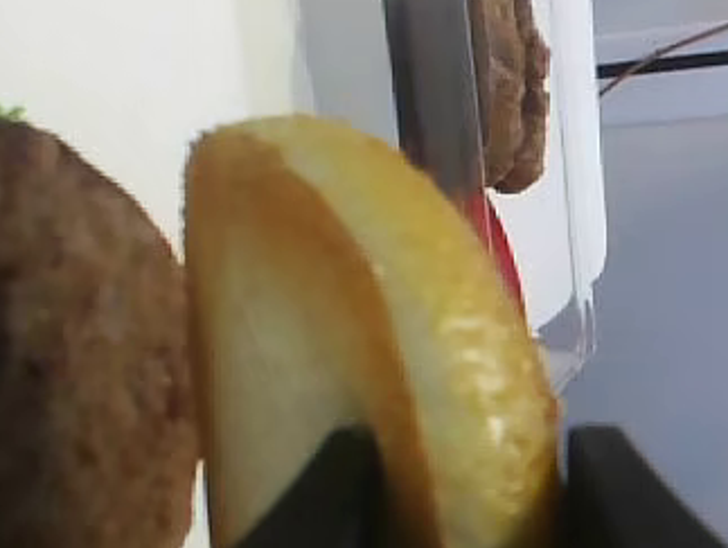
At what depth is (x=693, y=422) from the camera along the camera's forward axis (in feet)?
5.589

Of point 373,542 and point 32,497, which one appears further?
point 32,497

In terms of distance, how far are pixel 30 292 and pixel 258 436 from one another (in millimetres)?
53

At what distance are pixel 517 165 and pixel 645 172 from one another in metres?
1.329

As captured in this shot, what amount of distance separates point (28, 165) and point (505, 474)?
102 millimetres

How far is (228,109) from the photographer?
0.307 metres

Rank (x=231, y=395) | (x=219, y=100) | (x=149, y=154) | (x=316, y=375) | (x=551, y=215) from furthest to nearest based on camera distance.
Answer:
(x=551, y=215) > (x=219, y=100) > (x=149, y=154) > (x=231, y=395) > (x=316, y=375)

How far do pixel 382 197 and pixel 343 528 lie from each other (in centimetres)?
3.5

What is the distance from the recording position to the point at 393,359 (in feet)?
0.341

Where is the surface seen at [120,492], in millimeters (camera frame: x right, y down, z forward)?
(-41, 37, 191)

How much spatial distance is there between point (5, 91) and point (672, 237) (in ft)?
5.029

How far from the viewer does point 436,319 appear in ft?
0.339

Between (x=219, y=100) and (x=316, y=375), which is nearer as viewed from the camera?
(x=316, y=375)

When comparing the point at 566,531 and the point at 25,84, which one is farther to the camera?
the point at 25,84

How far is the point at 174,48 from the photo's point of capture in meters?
0.285

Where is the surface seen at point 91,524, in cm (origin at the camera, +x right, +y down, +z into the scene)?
(-4.4, 4.1, 18.5)

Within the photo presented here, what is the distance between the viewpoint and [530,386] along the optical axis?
0.105m

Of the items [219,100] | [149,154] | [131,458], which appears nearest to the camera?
[131,458]

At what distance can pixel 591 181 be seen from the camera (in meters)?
0.685

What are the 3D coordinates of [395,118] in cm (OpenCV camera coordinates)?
(1.0, -4.9, 35.0)

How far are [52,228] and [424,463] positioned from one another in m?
0.098

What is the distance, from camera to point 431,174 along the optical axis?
36.3 centimetres

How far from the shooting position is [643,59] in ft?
3.623
